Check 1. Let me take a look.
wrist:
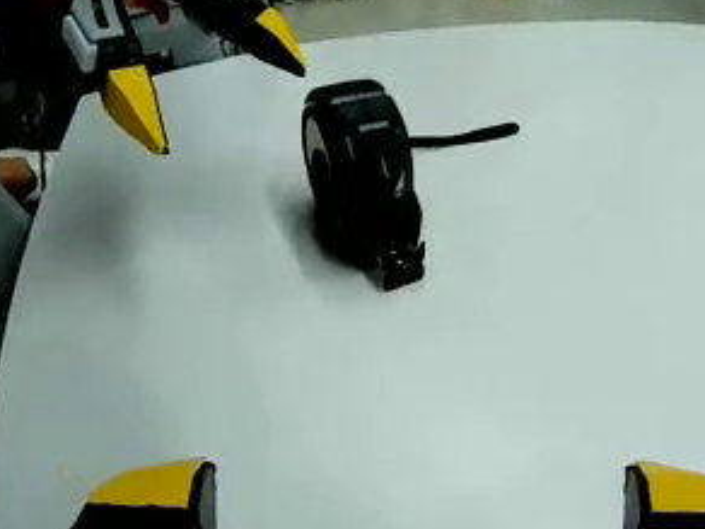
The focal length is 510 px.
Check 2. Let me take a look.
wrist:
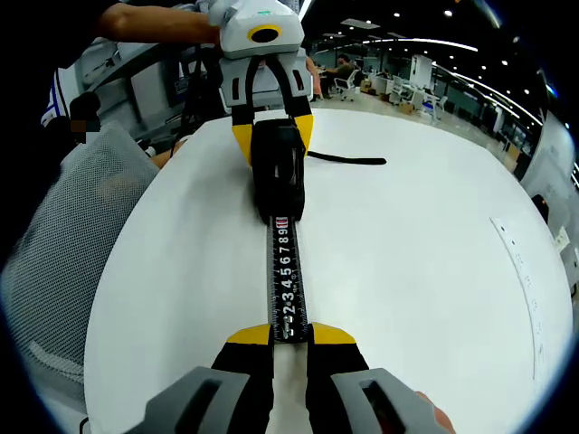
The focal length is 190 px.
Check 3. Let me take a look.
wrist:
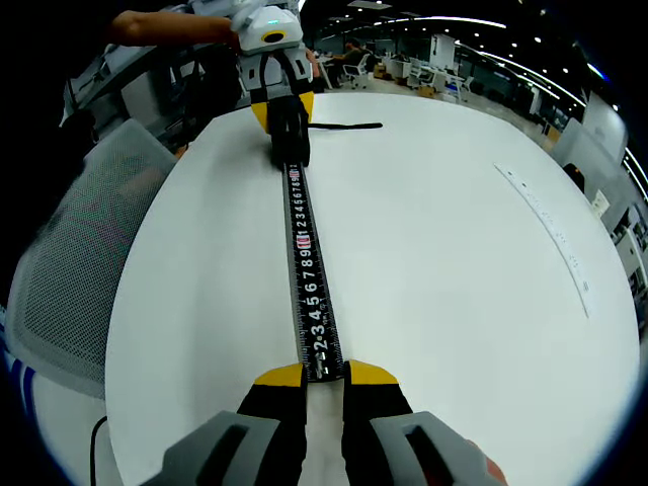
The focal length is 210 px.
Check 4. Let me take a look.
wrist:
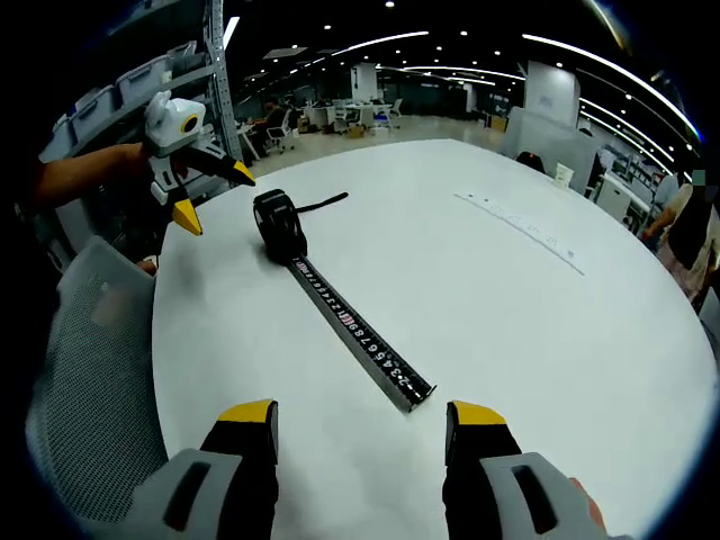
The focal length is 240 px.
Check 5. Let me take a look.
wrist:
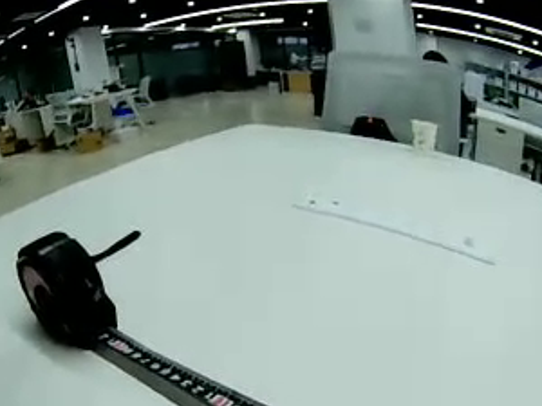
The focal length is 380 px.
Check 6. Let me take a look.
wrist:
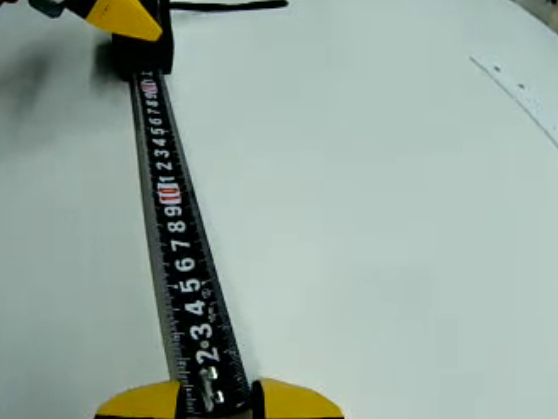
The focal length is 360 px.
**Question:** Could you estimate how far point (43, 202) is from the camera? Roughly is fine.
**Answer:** about 16 centimeters

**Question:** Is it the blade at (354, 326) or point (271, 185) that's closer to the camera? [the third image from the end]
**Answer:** the blade at (354, 326)

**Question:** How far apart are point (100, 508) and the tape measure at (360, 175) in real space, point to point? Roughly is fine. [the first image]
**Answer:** about 20 centimeters

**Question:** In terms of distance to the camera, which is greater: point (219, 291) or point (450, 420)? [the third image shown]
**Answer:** point (219, 291)

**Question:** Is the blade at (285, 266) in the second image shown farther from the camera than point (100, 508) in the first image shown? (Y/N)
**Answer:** Y

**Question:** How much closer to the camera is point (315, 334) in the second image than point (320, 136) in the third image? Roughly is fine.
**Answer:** 21 centimeters

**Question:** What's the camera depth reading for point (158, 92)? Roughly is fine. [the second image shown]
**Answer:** about 147 centimeters

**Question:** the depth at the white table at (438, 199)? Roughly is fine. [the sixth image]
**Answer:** about 20 centimeters

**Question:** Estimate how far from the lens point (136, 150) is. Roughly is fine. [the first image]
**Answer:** about 42 centimeters

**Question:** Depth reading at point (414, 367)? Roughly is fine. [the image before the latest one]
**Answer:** about 26 centimeters

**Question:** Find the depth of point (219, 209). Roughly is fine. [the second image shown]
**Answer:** about 21 centimeters

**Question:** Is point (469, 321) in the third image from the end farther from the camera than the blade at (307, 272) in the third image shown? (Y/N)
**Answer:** Y

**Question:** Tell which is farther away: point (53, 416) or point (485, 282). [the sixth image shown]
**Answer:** point (485, 282)

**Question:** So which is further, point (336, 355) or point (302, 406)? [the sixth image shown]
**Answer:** point (336, 355)

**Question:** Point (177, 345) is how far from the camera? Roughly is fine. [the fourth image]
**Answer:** about 21 centimeters

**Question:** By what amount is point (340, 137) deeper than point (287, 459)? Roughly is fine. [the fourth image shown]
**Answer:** about 374 centimeters

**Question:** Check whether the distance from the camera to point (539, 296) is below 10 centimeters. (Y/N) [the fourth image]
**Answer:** N

